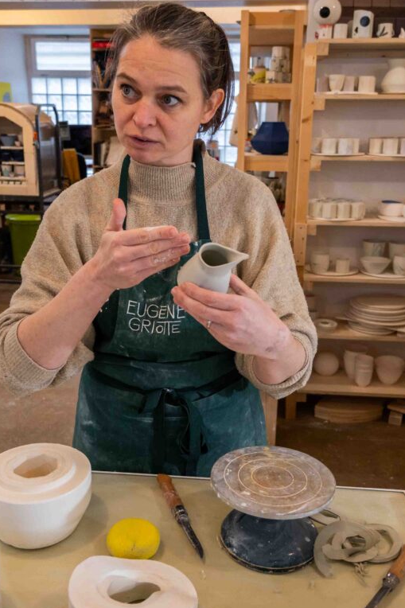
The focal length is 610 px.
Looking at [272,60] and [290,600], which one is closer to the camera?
[290,600]

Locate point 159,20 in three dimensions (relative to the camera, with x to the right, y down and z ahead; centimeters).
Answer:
(-9, -58, 123)

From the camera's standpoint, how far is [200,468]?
4.77 feet

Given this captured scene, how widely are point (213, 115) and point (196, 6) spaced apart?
3.18m

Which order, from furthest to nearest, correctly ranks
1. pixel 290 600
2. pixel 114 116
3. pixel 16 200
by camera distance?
1. pixel 16 200
2. pixel 114 116
3. pixel 290 600

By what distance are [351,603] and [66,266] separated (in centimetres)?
82

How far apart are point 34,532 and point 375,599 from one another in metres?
0.54

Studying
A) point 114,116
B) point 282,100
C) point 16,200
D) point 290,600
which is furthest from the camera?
point 16,200

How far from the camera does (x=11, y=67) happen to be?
33.8 feet

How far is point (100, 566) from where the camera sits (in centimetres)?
90

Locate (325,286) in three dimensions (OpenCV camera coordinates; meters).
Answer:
(0.73, -0.11, 3.68)

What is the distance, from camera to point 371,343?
375 centimetres

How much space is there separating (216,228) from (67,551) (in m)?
0.75

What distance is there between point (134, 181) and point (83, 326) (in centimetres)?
43

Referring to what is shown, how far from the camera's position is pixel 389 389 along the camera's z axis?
349 centimetres

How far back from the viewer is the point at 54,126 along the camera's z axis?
5.82 meters

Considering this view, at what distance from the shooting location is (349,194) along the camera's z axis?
11.6 ft

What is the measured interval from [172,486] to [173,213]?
0.60 meters

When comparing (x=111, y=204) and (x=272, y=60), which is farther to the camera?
(x=272, y=60)

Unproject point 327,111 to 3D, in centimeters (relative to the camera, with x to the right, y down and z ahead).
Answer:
(69, -107, 342)

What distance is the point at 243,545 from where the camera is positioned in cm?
103

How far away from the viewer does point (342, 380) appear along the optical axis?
11.7 feet
